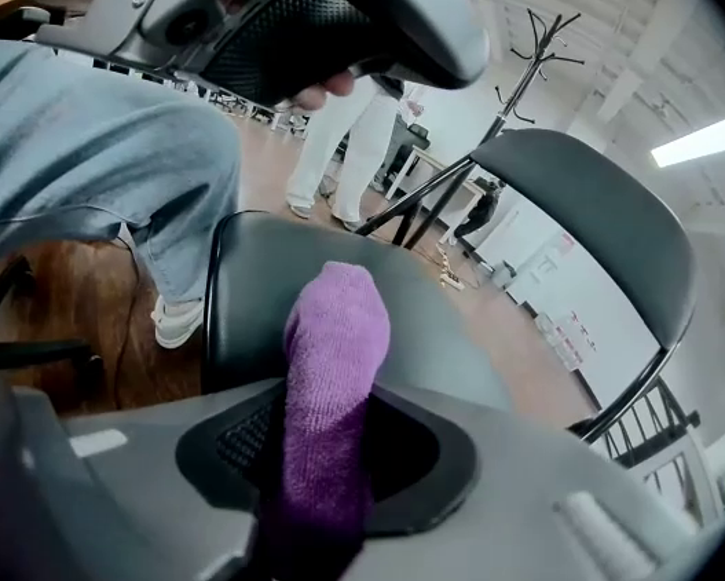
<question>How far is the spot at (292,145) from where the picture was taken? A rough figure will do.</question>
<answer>About 245 cm.</answer>
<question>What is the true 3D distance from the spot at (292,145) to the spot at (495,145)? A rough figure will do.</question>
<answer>About 307 cm.</answer>
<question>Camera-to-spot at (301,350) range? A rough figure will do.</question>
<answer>About 9 cm.</answer>
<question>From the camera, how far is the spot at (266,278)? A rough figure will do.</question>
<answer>About 17 cm.</answer>
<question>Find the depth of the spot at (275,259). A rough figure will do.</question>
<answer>About 19 cm.</answer>
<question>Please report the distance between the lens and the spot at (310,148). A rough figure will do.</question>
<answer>About 93 cm.</answer>
